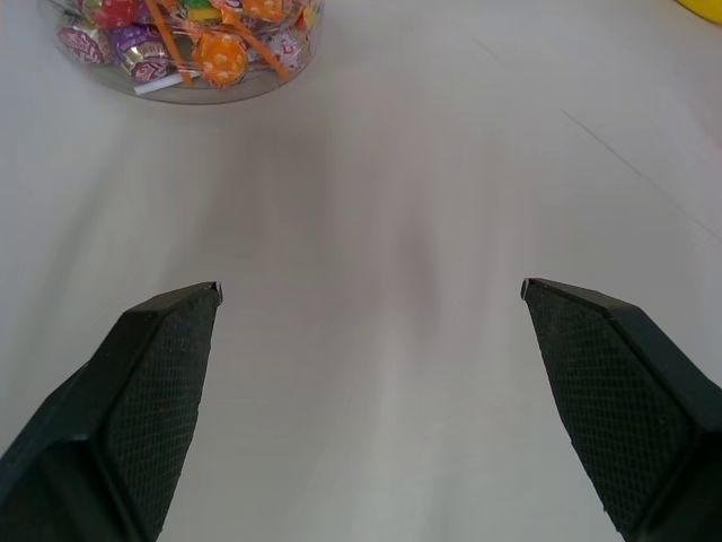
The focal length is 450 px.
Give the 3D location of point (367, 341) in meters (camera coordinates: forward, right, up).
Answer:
(0.177, 0.005, -0.028)

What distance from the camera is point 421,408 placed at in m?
0.167

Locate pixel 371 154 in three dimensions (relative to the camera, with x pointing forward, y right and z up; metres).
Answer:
(0.216, 0.008, 0.056)

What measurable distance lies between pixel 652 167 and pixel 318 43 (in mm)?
210

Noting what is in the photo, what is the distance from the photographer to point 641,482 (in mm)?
63

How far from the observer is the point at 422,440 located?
161mm

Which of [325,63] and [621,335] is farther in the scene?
[325,63]

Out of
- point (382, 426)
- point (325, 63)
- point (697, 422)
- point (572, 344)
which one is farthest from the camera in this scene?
point (325, 63)

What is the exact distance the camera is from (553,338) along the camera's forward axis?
0.089m

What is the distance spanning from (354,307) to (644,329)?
0.401 ft

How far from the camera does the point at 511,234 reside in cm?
21.4

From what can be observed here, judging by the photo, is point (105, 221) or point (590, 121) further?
point (590, 121)

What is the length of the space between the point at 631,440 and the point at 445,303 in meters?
0.126

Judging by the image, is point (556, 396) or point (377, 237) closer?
point (556, 396)

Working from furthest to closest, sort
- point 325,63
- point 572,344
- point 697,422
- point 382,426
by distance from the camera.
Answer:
1. point 325,63
2. point 382,426
3. point 572,344
4. point 697,422

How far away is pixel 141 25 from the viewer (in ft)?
0.591

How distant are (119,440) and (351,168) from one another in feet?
0.555

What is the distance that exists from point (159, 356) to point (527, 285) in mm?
78

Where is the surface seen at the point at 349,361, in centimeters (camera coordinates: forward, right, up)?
(17.1, -0.2, -3.5)

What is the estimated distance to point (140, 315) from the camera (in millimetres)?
73

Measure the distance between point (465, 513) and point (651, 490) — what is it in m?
0.102

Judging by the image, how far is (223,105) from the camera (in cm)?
21.3

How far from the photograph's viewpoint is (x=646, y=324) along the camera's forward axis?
2.76 inches
